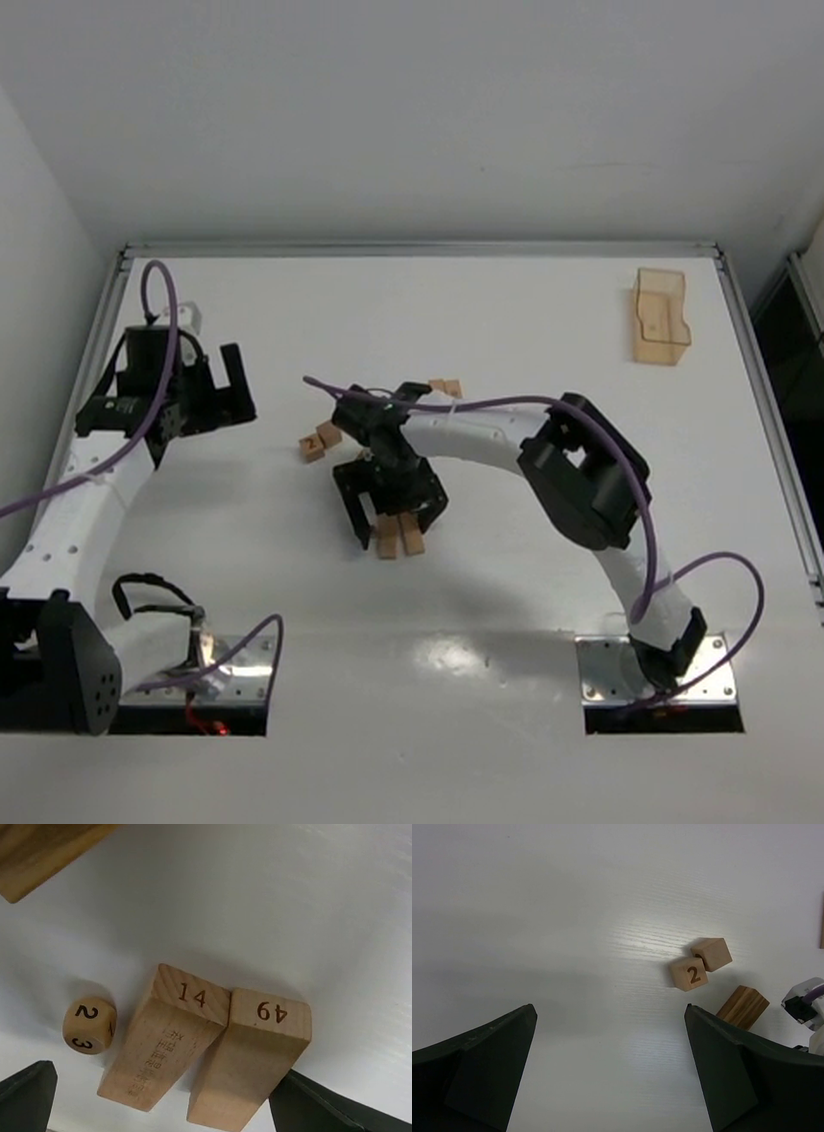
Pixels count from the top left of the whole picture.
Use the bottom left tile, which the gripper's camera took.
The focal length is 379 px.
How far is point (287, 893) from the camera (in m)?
0.09
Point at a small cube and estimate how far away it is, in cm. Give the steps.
Location: (87, 1026)
Endpoints: (82, 1053), (96, 995)
Span in pixels = sqrt((96 - 82)**2 + (1053 - 995)**2) = 60 px
Real span ~ 2.1 cm
Distance from the camera = focal length * real span / span in pixels = 379 * 2.1 / 60 = 13.3 cm
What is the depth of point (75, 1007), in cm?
13.2
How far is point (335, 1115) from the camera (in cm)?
8.9
